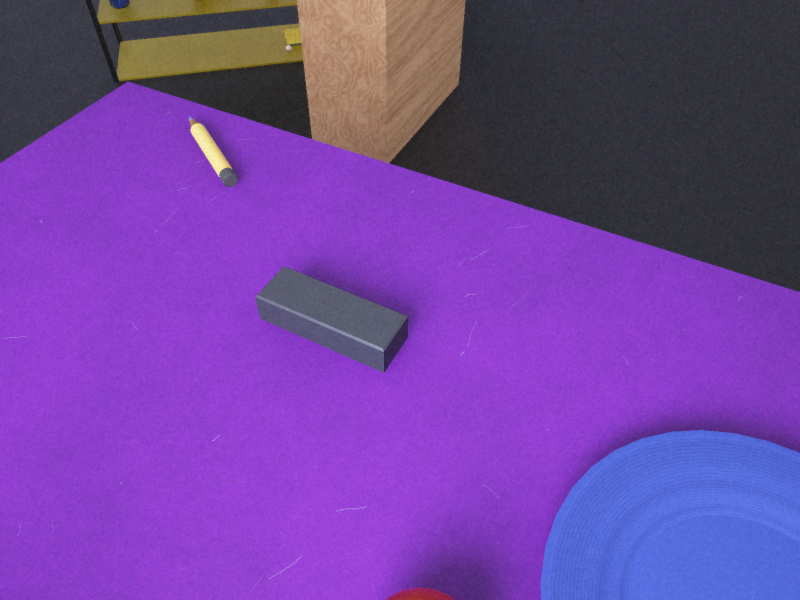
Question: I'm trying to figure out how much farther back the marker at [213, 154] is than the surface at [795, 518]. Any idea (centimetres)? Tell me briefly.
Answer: The marker at [213, 154] sits 22.3 centimetres further back.

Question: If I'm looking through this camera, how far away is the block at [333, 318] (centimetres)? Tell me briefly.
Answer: About 44.2 centimetres from the camera.

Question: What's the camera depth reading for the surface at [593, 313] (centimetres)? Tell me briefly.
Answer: Around 48.2 centimetres.

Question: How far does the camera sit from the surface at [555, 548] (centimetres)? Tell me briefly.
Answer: About 34.6 centimetres from the camera.

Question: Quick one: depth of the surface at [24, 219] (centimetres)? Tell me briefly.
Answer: That's 54.9 centimetres.

